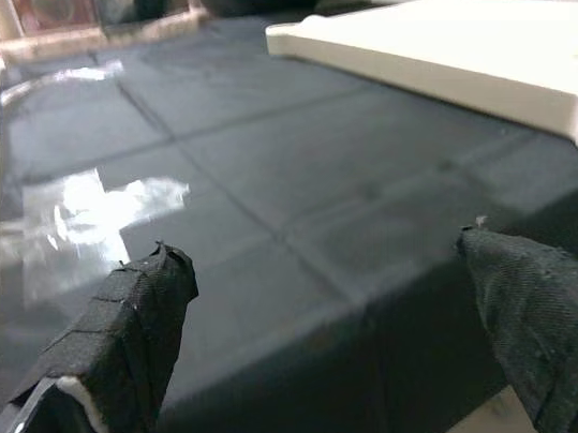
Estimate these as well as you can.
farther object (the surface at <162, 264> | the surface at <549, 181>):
the surface at <549, 181>
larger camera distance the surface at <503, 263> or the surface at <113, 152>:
the surface at <113, 152>
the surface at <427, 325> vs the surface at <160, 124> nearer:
the surface at <427, 325>
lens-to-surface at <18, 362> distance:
19.9 centimeters
